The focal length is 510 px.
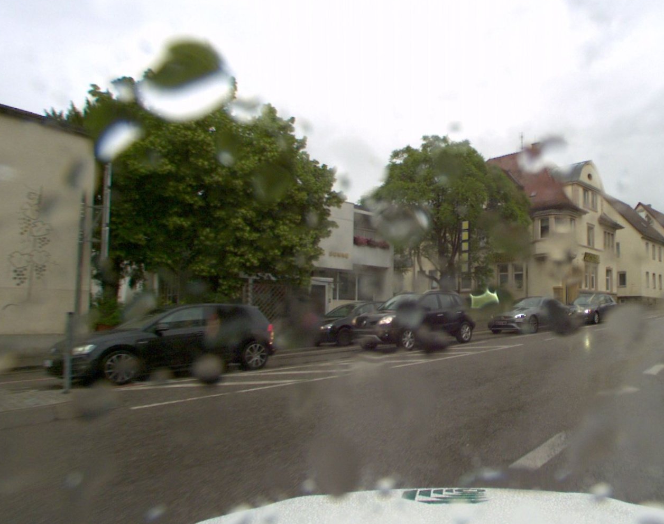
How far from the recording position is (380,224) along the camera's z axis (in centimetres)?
3419

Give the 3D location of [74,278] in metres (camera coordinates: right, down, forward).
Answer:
(-7.22, 0.54, 16.87)

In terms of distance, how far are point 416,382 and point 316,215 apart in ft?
47.0

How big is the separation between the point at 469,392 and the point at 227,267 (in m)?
14.0

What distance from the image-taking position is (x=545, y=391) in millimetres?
7164

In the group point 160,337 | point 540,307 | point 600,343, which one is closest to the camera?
point 160,337

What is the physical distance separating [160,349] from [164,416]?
3682 mm

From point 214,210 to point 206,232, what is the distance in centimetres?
93

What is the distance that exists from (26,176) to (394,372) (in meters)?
12.4

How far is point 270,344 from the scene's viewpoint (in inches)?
461

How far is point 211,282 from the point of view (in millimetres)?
20269

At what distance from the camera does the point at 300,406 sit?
6.86 m

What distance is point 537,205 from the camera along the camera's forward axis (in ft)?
121

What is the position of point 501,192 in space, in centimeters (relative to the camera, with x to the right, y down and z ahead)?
(1140, -459, 3278)

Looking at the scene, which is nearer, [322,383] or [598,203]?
[322,383]

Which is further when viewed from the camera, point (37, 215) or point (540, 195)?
point (540, 195)

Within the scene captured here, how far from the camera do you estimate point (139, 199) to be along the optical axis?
64.6ft

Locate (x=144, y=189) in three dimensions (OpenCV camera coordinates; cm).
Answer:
(-630, -247, 2011)

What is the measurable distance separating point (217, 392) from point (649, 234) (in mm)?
51649

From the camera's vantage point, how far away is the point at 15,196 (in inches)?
640

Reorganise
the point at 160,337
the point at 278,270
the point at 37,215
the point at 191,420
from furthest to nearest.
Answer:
the point at 278,270
the point at 37,215
the point at 160,337
the point at 191,420

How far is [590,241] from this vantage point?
39.6 m

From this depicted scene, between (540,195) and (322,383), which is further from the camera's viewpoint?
(540,195)
